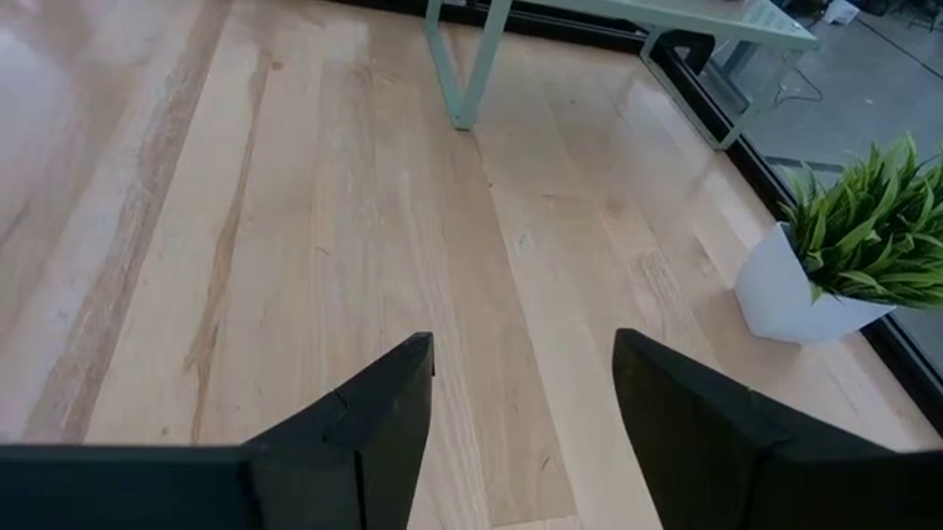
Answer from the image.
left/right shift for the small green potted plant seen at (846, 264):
21.7 cm to the right
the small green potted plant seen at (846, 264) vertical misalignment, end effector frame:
4.3 cm down
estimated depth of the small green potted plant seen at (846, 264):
28.8 cm
